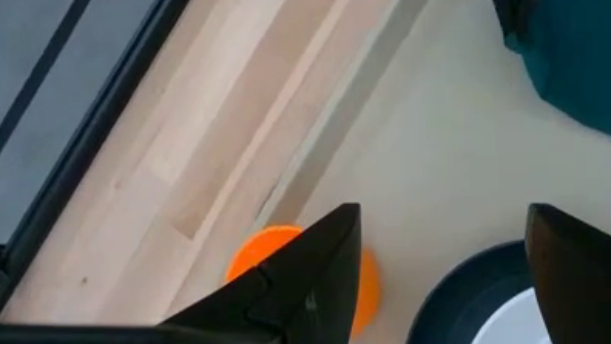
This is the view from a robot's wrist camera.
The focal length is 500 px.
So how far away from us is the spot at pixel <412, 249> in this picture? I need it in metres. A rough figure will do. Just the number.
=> 0.39
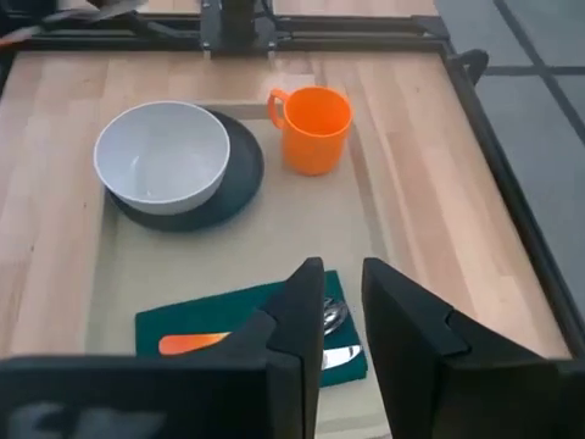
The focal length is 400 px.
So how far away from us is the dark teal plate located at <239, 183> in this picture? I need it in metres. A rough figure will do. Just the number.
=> 0.51
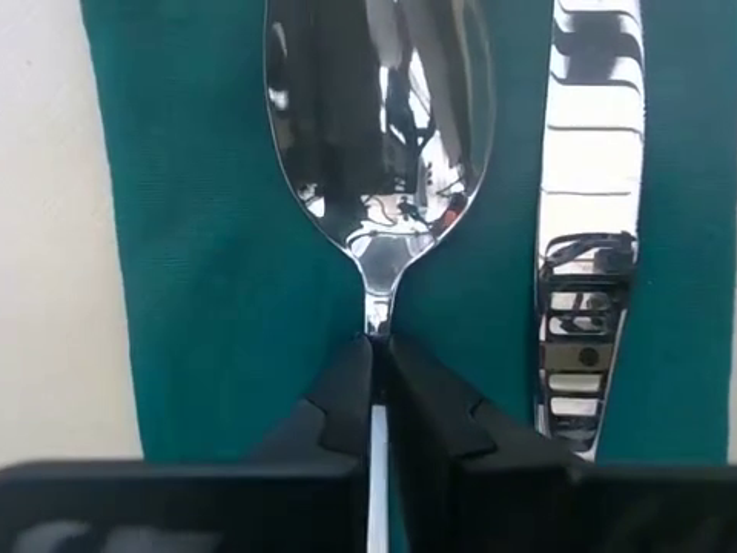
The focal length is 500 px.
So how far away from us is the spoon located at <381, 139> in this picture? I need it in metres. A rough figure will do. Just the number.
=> 0.10
